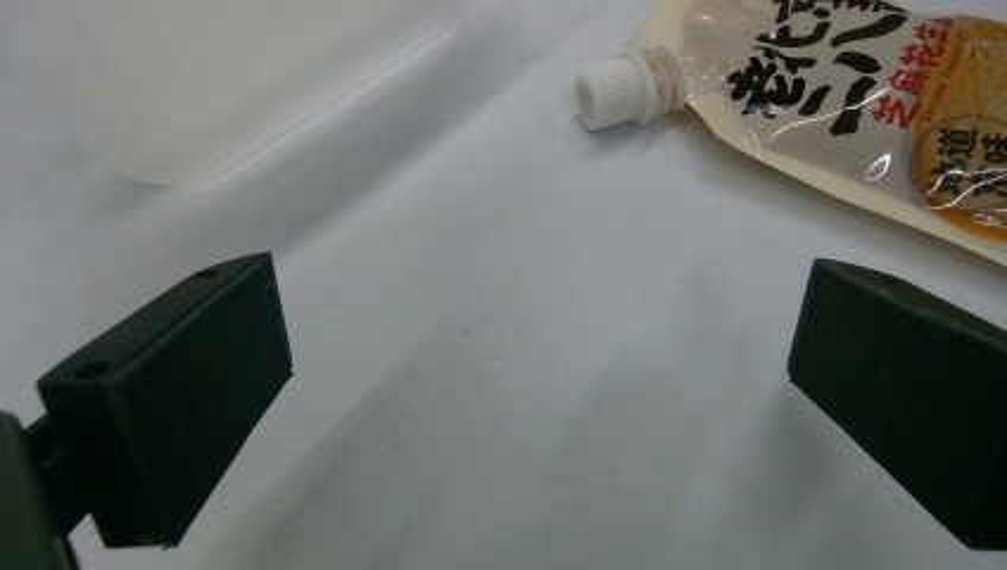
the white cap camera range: 14cm
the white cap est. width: 2cm
